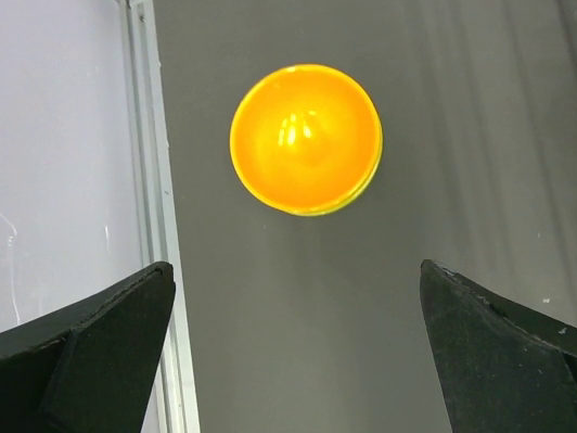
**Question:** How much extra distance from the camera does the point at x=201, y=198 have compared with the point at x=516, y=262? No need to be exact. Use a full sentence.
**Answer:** The depth gap between the point at x=516, y=262 and the farther point at x=201, y=198 is 106 mm.

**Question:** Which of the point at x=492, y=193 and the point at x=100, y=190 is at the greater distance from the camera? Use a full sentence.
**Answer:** Of the pair the point at x=492, y=193 and the point at x=100, y=190, the one farther out is the point at x=100, y=190.

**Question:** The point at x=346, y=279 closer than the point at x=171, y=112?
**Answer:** yes

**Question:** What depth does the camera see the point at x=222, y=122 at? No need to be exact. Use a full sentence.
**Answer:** The distance between the camera and the point at x=222, y=122 comes out to 430 mm.

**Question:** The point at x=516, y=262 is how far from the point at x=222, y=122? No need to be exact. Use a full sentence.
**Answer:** The distance of the point at x=222, y=122 from the point at x=516, y=262 is about 296 mm.

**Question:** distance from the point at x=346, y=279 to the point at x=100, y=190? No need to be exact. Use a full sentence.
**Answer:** From the point at x=346, y=279 to the point at x=100, y=190 it is 288 mm.

